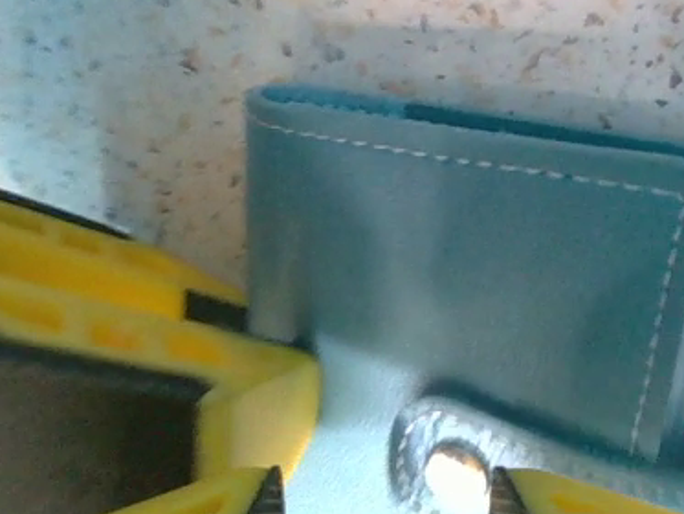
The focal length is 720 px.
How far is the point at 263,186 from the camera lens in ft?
0.364

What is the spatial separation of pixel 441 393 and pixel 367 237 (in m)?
0.026

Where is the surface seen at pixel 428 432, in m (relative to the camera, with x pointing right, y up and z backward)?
(0.013, -0.027, -0.110)

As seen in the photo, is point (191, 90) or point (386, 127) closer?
point (386, 127)

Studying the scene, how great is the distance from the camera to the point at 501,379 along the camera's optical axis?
0.330ft

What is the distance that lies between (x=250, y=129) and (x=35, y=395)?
4.9cm

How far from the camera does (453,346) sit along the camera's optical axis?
10.3cm

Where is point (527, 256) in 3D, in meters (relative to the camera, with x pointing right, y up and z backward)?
(0.024, 0.000, -0.093)

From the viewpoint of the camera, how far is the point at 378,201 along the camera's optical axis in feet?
0.331

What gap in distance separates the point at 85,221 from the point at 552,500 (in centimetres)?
10.0

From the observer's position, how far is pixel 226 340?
11.1cm

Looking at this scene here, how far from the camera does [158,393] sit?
0.285ft

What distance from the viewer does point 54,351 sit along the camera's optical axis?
0.083m

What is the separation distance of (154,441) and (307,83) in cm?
6.3

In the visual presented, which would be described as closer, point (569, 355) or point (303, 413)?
point (569, 355)

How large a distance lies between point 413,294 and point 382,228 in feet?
0.035

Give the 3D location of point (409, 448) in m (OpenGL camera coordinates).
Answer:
(0.011, -0.030, -0.113)

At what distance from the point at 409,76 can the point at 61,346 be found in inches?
2.50

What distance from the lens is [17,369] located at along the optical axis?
0.079m

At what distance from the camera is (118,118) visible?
14.2 cm
